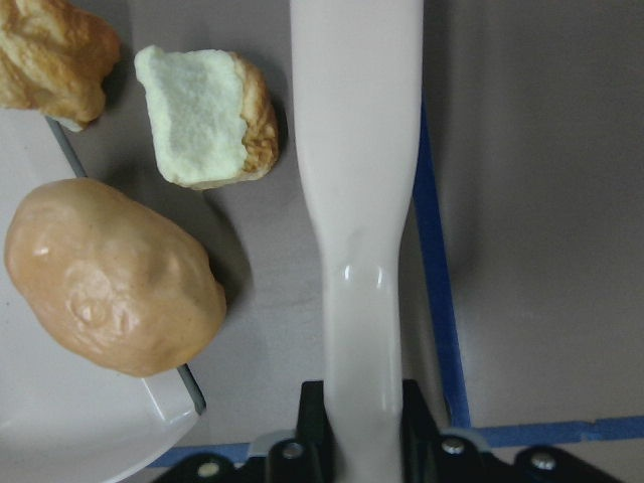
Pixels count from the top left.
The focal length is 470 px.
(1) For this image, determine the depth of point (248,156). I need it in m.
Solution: 0.190 m
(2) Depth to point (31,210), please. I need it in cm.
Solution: 17.9 cm
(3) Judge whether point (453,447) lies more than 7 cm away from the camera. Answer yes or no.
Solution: yes
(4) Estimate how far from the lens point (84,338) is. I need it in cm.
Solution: 18.1 cm
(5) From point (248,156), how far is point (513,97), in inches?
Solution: 4.4 in
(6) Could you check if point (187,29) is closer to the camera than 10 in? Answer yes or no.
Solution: yes
